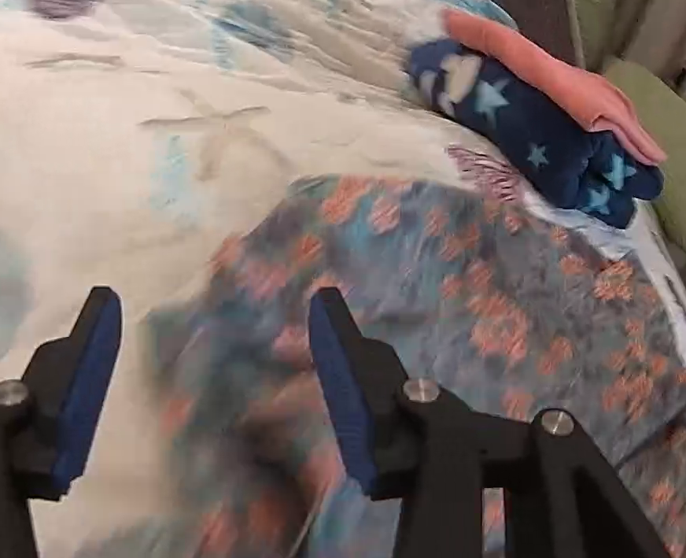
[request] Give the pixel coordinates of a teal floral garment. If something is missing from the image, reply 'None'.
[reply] (433, 312)
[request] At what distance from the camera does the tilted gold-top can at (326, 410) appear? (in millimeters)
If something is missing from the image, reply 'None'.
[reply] None
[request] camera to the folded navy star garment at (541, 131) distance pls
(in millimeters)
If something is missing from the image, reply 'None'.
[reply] The camera is separated from the folded navy star garment at (541, 131) by 435 millimetres.
